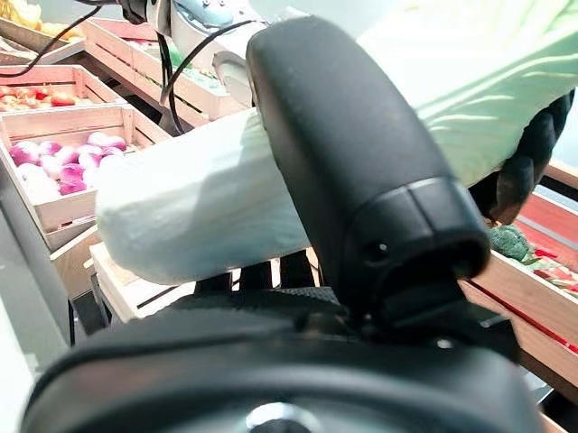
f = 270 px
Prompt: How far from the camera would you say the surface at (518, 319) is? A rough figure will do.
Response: about 405 millimeters

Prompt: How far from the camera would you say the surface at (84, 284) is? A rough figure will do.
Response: about 595 millimeters

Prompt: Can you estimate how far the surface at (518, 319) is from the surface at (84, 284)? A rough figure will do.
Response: about 805 millimeters

